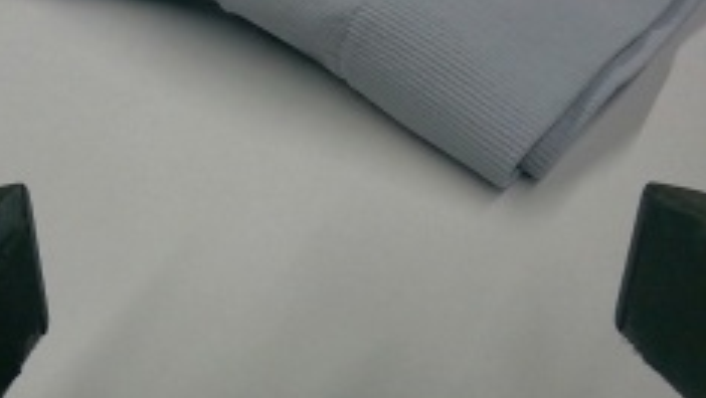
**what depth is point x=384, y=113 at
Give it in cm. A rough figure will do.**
Roughly 19cm.

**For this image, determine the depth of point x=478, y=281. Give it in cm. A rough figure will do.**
Roughly 15cm.

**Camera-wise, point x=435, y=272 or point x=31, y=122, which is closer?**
Point x=435, y=272.

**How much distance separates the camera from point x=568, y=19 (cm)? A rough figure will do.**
Roughly 19cm.

